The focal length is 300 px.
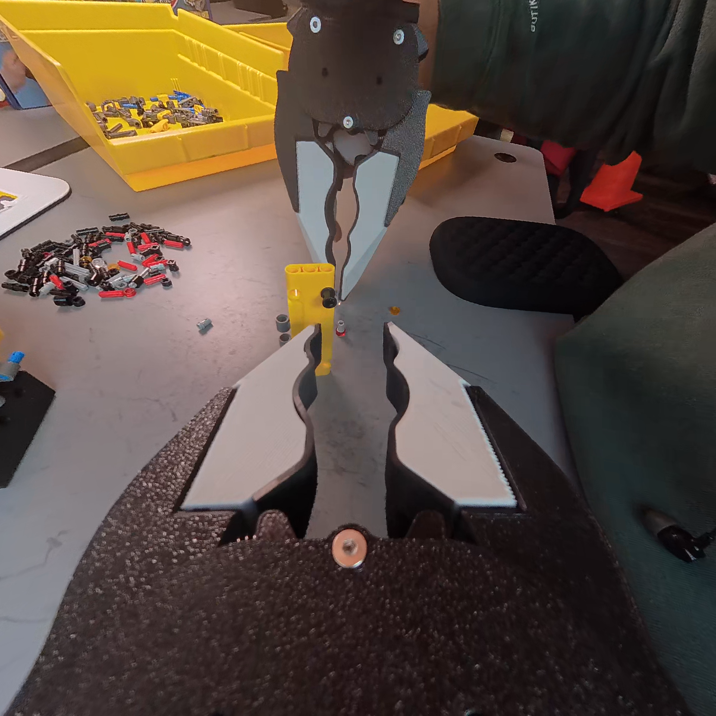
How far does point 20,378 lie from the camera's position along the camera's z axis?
0.162m

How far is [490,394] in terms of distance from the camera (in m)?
0.217

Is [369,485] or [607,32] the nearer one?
[369,485]

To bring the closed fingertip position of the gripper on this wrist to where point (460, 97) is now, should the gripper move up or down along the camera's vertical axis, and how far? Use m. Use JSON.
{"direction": "up", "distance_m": 0.202}

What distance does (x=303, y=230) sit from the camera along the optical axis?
21.4 centimetres

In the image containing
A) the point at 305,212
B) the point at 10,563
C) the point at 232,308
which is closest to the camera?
the point at 10,563

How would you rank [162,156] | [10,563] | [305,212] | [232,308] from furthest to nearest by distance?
[162,156] → [232,308] → [305,212] → [10,563]

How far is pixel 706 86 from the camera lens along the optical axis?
0.698 ft

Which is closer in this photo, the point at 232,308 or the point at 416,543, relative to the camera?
the point at 416,543

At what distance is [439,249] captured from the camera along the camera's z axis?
0.966 feet

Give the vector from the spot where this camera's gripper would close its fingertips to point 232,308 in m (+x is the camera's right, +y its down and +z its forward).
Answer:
(-0.101, -0.025, 0.089)

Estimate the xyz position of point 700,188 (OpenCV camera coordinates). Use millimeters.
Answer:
(2658, -1311, 2328)

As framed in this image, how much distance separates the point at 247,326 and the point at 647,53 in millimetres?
367

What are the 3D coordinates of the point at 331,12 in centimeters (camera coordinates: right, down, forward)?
(-1.2, -16.4, 14.3)

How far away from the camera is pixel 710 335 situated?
0.477 feet

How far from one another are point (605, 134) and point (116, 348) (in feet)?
1.445

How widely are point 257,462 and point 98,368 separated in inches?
7.69

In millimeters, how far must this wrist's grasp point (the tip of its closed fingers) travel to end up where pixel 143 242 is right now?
250

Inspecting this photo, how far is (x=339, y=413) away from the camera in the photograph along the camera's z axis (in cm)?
19.7

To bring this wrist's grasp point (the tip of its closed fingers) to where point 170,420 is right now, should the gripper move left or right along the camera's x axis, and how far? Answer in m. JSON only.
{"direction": "left", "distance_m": 0.114}

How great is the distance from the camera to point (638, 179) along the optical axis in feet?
7.733

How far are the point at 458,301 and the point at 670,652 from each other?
231 mm

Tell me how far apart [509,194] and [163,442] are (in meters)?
0.481

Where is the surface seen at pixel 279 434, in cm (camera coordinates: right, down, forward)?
(-2.1, 2.0, 7.9)

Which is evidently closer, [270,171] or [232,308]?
[232,308]

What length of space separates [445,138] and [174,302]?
0.399 meters

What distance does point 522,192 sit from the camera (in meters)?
0.418
